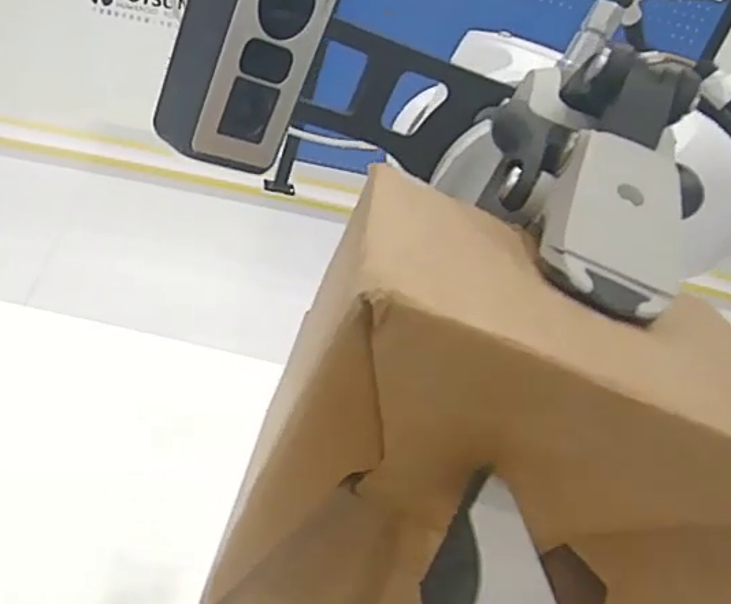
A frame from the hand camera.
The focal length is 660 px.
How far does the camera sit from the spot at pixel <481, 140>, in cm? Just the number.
19.8
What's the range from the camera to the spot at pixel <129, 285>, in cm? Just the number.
196.6
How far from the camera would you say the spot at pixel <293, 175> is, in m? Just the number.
3.239
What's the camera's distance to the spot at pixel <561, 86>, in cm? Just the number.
19.0
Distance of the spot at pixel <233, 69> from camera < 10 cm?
No.
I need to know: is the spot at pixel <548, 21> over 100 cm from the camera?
Yes.
